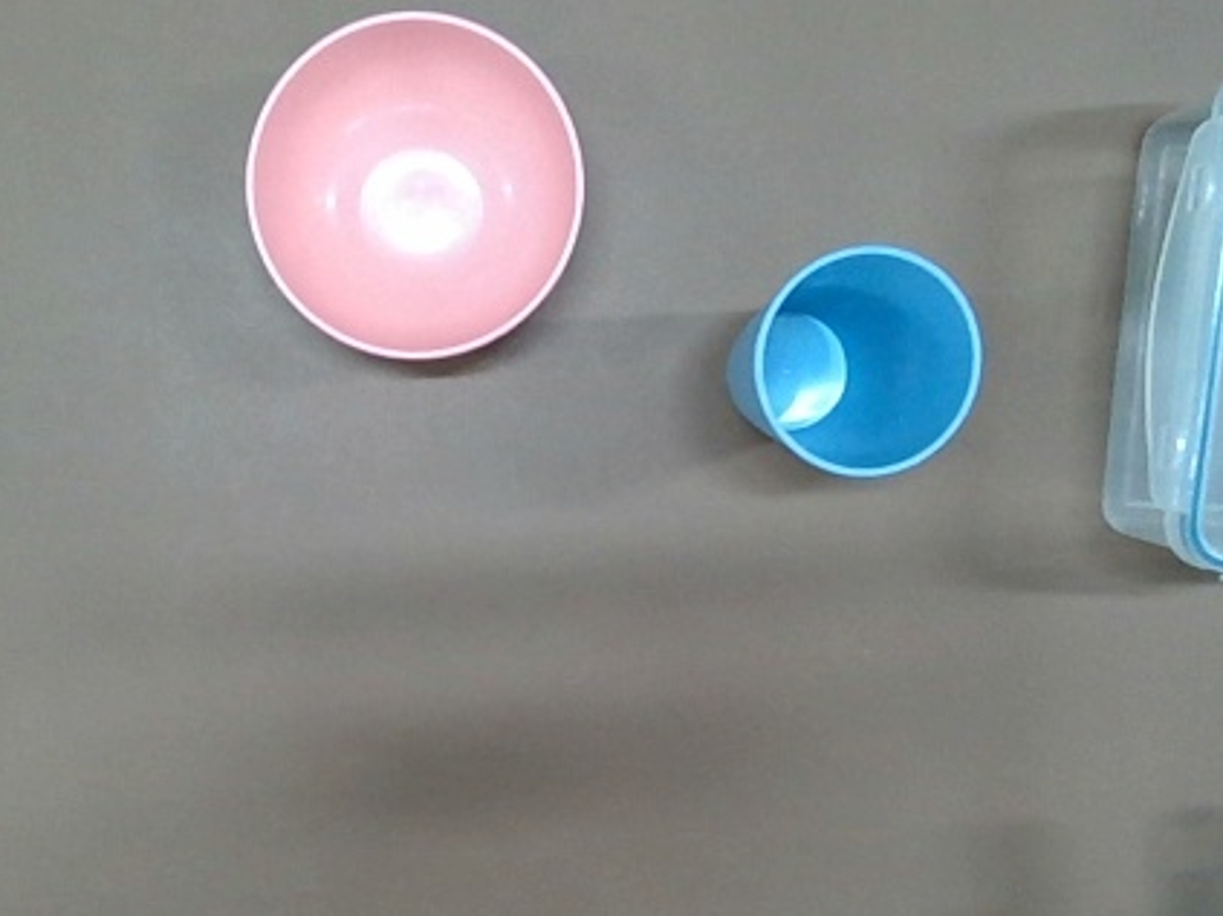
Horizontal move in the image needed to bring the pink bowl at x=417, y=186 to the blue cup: right.
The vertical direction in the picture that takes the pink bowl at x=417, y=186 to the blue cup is down.
